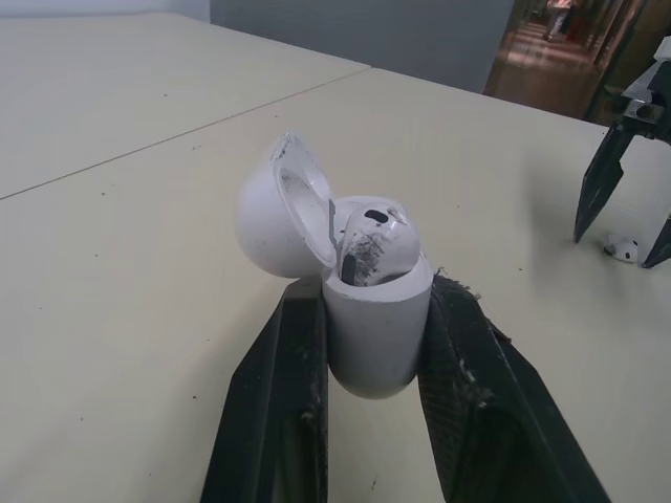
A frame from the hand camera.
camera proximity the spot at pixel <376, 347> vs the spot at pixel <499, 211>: the spot at pixel <376, 347>
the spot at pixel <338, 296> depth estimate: 7.1 centimetres
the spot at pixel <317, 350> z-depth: 6.4 centimetres
